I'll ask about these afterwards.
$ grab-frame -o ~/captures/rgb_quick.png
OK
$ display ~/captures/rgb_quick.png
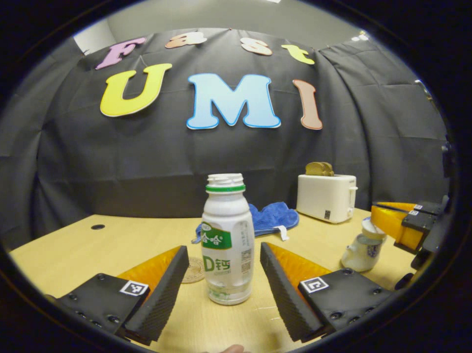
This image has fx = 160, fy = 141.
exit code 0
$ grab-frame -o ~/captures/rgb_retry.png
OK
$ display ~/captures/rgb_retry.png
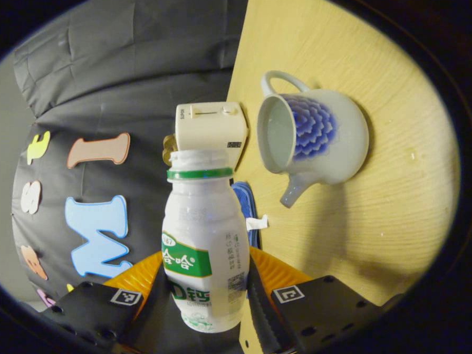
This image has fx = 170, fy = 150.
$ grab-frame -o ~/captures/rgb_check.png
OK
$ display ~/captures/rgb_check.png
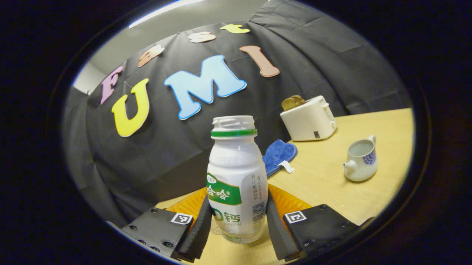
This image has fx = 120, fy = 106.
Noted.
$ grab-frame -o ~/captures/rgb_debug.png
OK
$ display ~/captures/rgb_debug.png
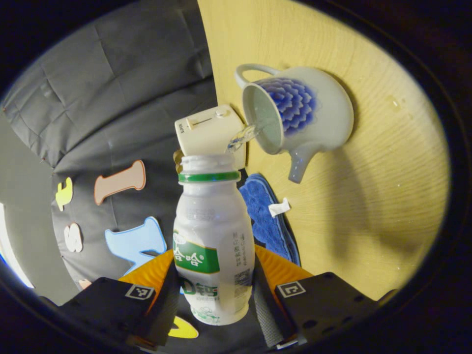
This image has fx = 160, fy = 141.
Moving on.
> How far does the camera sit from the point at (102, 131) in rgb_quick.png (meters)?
about 0.470 m
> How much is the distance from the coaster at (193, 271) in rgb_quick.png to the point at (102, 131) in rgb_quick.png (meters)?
about 0.695 m
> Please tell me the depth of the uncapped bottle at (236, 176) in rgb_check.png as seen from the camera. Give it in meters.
about 0.085 m
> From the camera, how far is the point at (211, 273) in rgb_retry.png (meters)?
about 0.083 m
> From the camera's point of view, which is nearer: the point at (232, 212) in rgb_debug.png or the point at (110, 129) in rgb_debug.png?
the point at (232, 212) in rgb_debug.png
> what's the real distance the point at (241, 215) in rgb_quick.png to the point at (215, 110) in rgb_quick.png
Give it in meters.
about 0.546 m
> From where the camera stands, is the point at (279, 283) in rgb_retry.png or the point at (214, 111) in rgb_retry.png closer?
the point at (279, 283) in rgb_retry.png
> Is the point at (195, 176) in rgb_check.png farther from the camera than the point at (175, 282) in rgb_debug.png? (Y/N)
Y
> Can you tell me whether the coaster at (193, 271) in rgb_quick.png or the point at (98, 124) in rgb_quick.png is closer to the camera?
the coaster at (193, 271) in rgb_quick.png
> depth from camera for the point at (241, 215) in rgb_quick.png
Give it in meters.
about 0.148 m
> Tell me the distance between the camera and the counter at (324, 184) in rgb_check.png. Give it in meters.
about 0.209 m
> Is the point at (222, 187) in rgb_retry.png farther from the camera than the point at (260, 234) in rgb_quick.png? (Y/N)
N
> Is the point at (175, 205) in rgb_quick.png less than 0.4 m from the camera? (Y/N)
N
